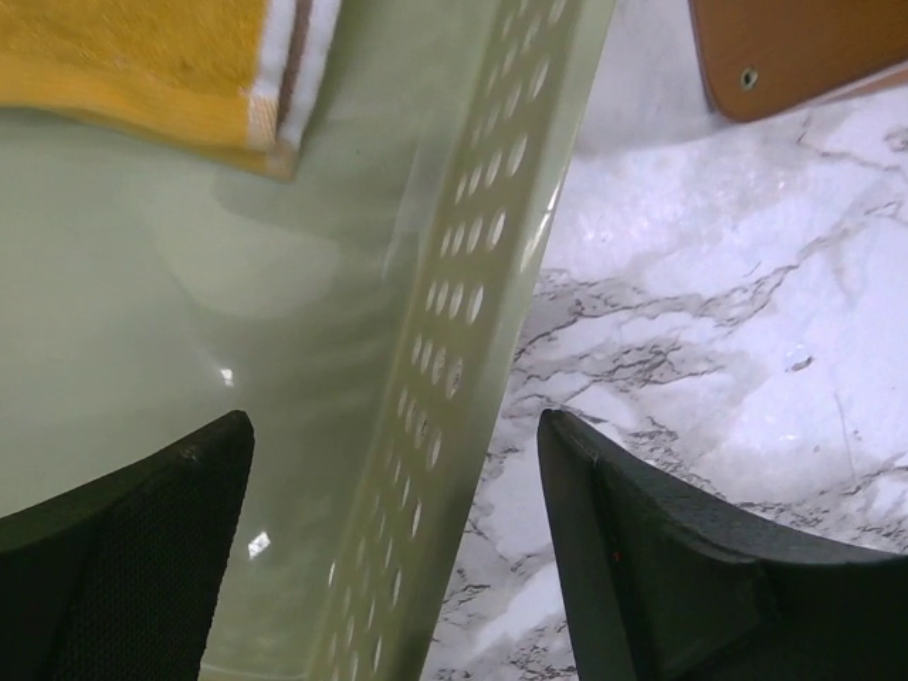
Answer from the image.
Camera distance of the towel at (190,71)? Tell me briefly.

Approximately 5.4 inches.

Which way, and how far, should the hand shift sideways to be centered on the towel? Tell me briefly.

Around 1.8 inches to the left.

